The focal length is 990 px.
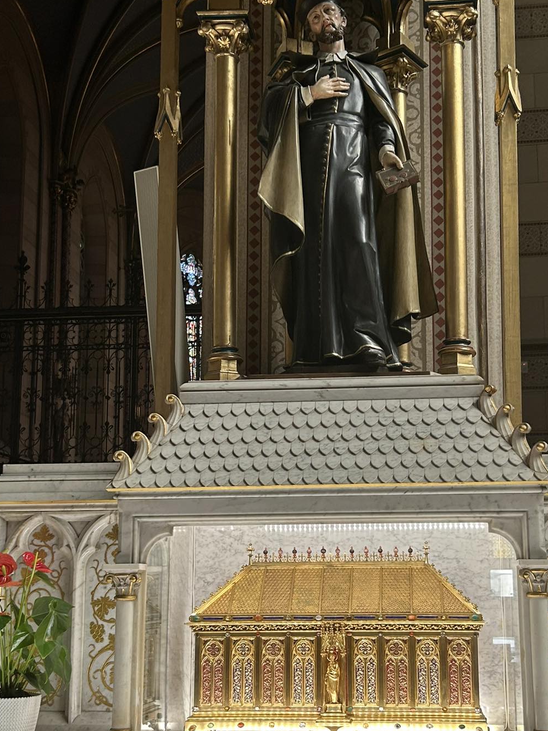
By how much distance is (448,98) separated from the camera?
15.6 ft

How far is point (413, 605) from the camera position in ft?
12.6

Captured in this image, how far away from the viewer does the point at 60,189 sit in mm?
18063

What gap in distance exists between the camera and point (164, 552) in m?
4.15

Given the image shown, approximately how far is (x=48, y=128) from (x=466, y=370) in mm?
14816

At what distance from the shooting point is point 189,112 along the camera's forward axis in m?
20.8

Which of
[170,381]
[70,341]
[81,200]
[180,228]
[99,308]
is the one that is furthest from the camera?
[180,228]

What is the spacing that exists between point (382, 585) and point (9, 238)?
1376cm

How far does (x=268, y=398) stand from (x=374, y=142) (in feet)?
4.59

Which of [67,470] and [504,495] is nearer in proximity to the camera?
[504,495]

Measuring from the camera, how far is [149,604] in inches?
157

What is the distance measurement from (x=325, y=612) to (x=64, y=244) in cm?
1505

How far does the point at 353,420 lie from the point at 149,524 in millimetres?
863

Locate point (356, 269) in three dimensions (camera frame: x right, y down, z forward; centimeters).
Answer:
(37, -43, 444)

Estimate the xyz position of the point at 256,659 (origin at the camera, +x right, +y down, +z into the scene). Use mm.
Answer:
(-70, 1165, 3874)

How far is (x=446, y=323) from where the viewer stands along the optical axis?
4707 mm

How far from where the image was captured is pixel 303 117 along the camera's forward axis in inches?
181

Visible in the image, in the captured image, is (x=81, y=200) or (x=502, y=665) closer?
(x=502, y=665)

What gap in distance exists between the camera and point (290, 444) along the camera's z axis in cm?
373

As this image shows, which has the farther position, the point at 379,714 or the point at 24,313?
the point at 24,313

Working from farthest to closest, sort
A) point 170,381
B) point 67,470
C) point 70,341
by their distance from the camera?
point 70,341
point 170,381
point 67,470

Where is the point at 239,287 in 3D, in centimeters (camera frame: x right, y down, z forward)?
(-19, -42, 540)

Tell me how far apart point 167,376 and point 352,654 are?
1822 millimetres
